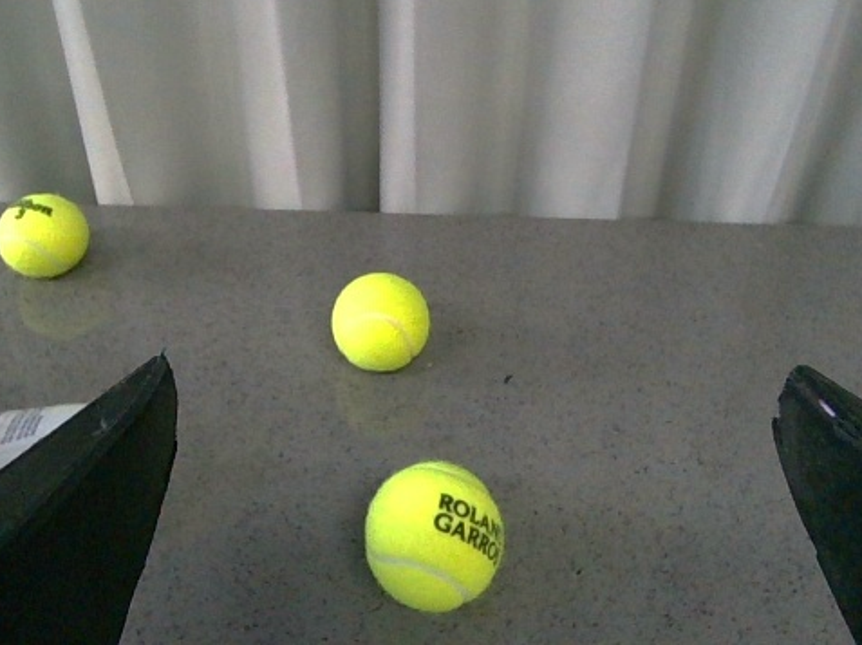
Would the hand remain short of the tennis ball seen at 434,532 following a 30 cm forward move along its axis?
no

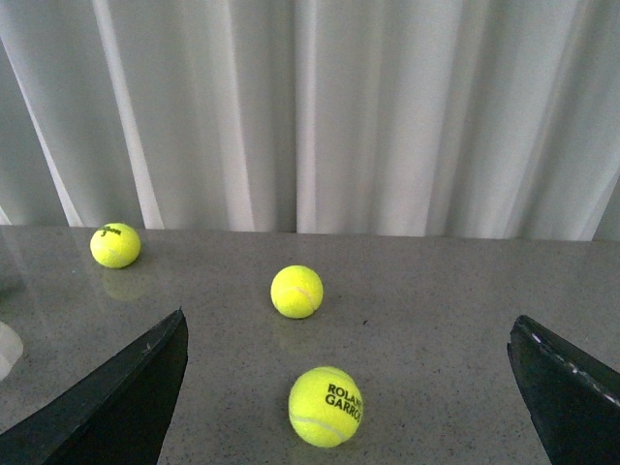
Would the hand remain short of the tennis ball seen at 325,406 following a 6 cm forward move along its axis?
yes

